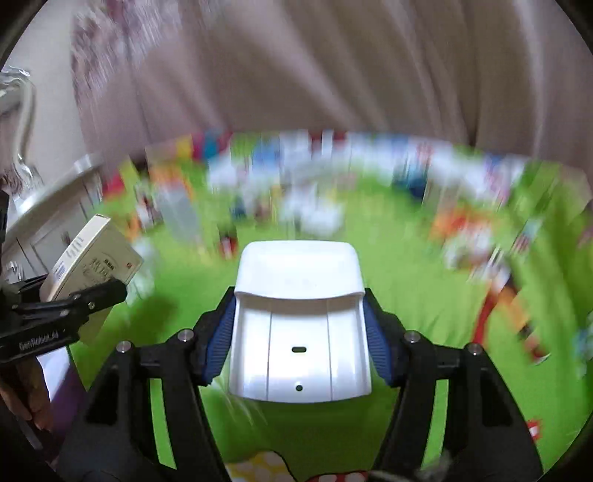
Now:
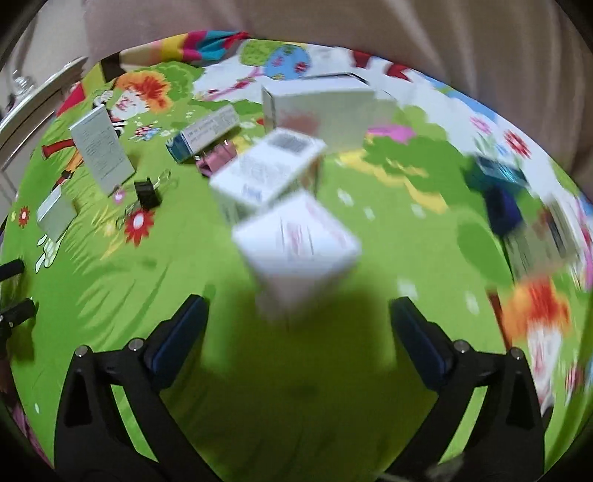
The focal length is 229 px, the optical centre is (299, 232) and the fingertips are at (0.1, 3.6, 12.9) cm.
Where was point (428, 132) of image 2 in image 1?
[367, 169]
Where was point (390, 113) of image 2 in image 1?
[342, 165]
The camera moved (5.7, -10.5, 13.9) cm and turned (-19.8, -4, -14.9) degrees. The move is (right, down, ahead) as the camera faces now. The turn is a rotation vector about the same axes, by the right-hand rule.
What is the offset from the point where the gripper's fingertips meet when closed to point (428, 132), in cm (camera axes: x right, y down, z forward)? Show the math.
Match in image 1: (367, 169)
Lens distortion: too large to triangulate
Estimated depth ≈ 22.7 cm
Right of the camera ≈ 15.8 cm
Down from the camera ≈ -12.3 cm
From the fingertips = (right, down, depth) - fingertips = (15.8, -12.3, 22.7) - (0.1, 3.6, 12.9) = (15.7, -15.9, 9.8) cm
Between the fingers? no
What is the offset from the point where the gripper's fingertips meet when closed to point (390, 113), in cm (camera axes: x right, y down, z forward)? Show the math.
Match in image 1: (342, 165)
Lens distortion: too large to triangulate
Estimated depth ≈ 21.5 cm
Right of the camera ≈ 10.2 cm
Down from the camera ≈ -13.3 cm
From the fingertips = (right, down, depth) - fingertips = (10.2, -13.3, 21.5) - (0.1, 3.6, 12.9) = (10.1, -16.9, 8.6) cm
Between the fingers? no
